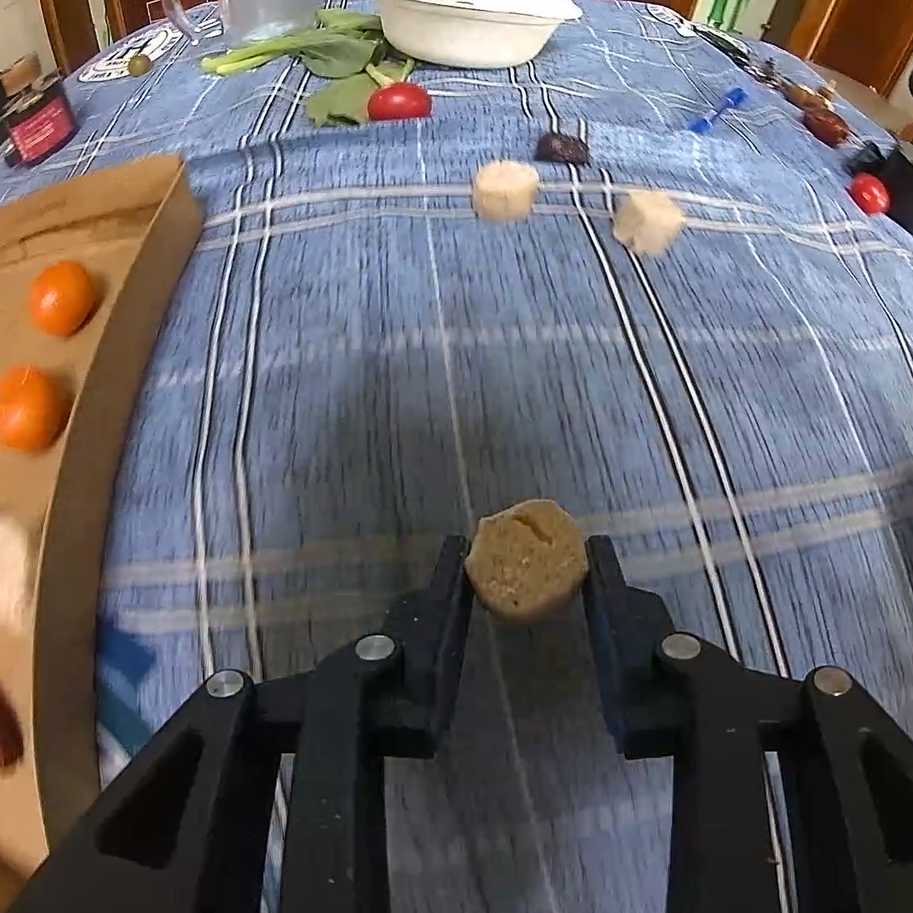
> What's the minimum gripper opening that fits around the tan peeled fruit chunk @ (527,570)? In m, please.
0.025
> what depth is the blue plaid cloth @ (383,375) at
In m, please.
0.159
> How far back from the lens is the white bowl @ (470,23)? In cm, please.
23.3
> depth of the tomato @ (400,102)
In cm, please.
21.3
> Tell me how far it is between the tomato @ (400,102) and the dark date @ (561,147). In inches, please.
3.4
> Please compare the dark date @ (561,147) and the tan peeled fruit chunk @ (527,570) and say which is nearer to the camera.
tan peeled fruit chunk
